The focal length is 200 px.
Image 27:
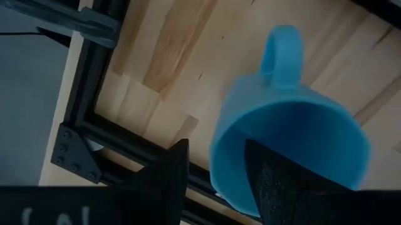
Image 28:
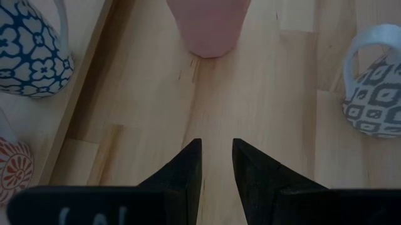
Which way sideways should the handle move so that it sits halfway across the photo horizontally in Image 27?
Left.
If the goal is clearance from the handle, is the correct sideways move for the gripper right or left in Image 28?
Left.
